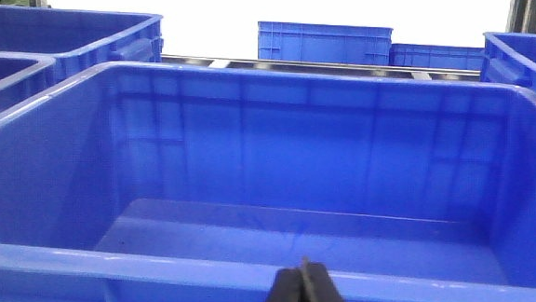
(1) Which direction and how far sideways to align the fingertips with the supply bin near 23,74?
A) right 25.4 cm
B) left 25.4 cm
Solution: B
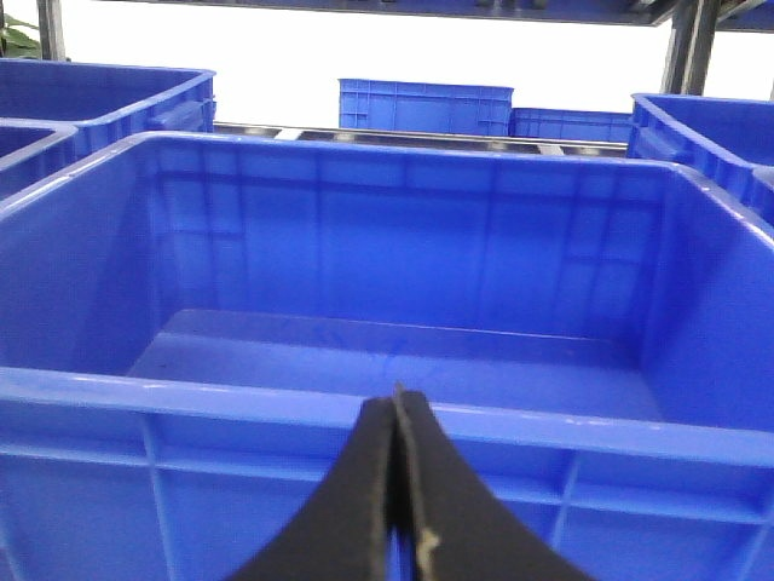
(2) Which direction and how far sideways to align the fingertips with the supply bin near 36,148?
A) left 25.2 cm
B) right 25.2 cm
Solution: A
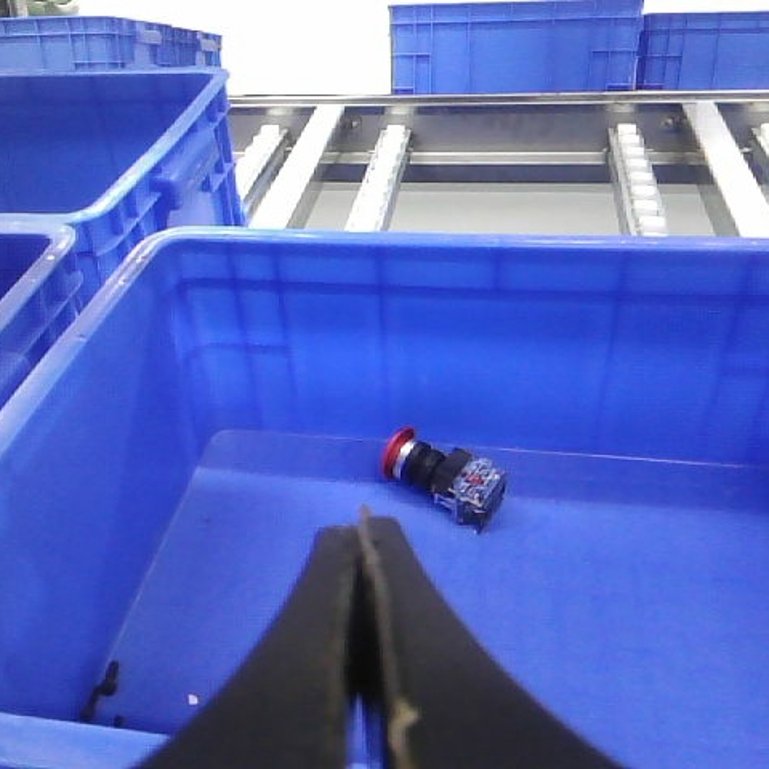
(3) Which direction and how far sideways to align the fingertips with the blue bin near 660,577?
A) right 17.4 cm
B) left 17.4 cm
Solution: A
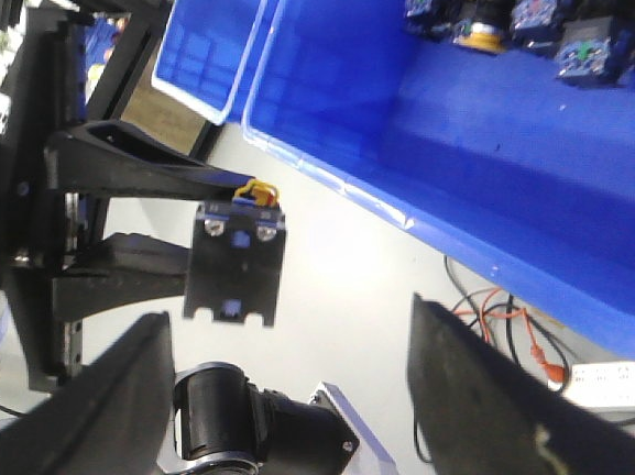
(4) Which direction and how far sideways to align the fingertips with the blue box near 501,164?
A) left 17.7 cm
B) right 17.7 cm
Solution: B
